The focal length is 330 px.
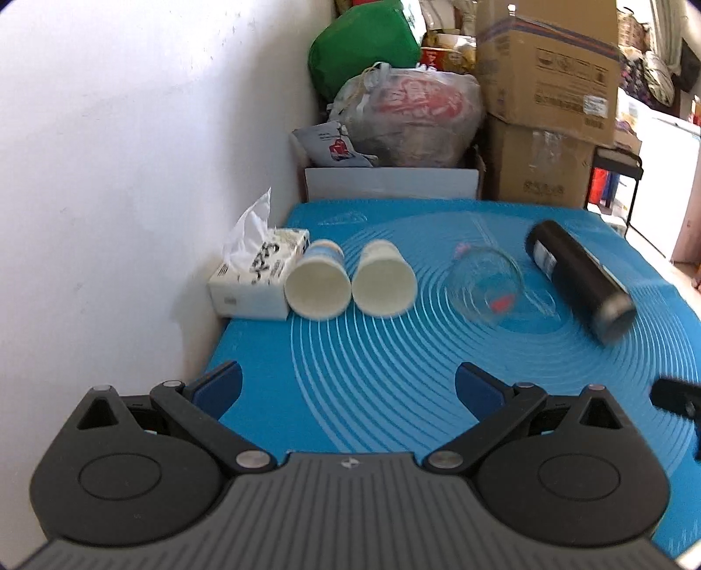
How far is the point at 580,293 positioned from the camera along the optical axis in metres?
0.306

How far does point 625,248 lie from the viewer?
0.465 metres

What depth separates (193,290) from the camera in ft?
1.028

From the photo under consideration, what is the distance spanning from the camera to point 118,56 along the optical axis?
0.157m

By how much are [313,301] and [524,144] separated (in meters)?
0.599

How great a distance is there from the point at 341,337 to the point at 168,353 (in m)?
0.173

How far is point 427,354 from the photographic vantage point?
306 millimetres

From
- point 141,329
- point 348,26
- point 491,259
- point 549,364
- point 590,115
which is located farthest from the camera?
point 348,26

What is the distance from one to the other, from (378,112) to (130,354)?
2.154 ft

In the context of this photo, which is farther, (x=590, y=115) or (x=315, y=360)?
(x=590, y=115)

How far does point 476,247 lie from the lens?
321 millimetres

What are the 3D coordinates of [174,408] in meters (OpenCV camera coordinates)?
(-0.049, 0.033, 0.076)

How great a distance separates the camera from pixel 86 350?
0.551 feet

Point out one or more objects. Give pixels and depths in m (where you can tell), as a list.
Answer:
- tissue box [258,281]: 0.332 m
- clear glass cup [484,285]
- blue mat [394,395]: 0.268 m

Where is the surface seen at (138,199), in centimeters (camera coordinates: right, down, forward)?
(-17.7, -7.2, 22.2)

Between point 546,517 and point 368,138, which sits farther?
point 368,138

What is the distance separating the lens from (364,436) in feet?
0.777

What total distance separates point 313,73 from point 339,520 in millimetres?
902
